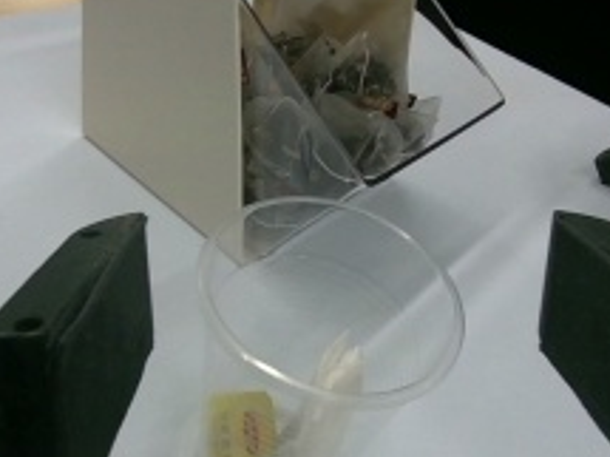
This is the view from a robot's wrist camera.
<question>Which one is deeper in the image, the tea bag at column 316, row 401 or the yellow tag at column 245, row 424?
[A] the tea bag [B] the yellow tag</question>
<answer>B</answer>
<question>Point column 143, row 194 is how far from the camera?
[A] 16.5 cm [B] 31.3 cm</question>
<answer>B</answer>
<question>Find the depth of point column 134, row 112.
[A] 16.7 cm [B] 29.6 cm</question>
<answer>B</answer>
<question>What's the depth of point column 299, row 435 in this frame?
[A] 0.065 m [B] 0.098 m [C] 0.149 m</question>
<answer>C</answer>
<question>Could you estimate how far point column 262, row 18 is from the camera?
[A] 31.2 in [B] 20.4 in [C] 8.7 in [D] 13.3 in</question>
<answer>D</answer>
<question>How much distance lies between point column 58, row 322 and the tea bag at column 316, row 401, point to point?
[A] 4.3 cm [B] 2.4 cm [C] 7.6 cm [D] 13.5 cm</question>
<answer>C</answer>
